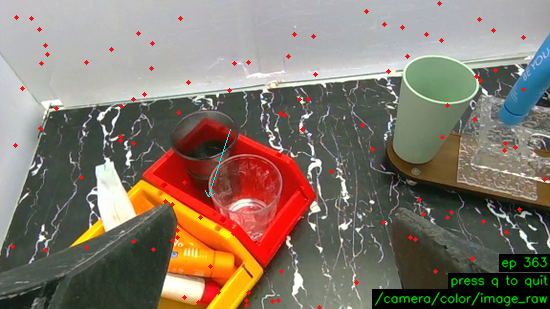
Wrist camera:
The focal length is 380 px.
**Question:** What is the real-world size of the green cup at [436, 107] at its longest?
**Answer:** around 5.5 inches

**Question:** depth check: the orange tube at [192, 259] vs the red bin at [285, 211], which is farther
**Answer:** That's the red bin.

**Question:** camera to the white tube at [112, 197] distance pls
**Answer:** 16.0 inches or so.

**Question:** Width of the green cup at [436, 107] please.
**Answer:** Probably around 3.2 inches.

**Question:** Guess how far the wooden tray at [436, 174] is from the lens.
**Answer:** 20.1 inches from the camera.

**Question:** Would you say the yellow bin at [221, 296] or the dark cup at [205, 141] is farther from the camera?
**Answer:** That would be the dark cup.

